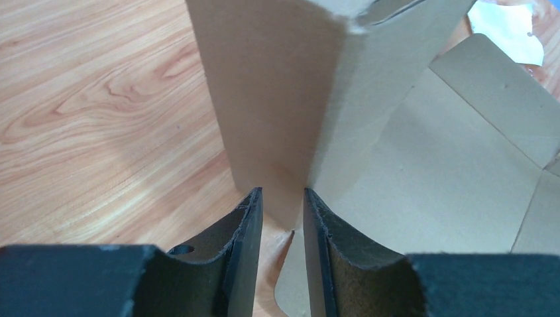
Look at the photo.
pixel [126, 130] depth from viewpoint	9.0in
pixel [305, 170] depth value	5.1in
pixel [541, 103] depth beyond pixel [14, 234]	6.3in
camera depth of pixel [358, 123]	4.5in
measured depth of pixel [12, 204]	7.7in
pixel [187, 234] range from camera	8.4in
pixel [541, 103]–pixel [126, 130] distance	18.4in
